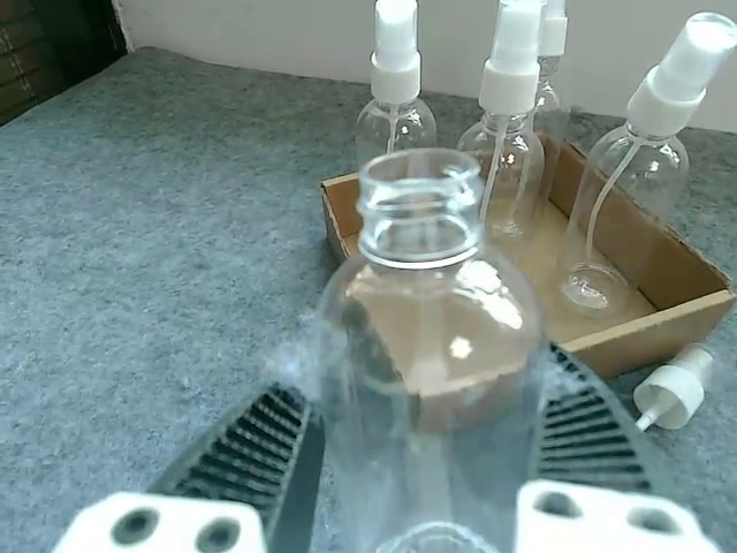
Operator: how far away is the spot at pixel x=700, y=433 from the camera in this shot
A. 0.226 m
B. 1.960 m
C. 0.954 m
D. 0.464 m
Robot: A
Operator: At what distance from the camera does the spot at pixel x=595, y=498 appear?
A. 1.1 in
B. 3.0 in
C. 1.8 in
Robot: B
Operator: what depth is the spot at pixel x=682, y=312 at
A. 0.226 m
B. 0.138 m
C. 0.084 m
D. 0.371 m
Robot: A
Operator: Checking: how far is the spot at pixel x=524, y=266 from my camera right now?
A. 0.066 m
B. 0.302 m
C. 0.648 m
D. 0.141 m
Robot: B
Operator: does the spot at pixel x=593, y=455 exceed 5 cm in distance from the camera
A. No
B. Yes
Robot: B
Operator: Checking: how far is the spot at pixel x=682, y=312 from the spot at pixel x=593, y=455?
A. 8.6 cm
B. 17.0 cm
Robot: B
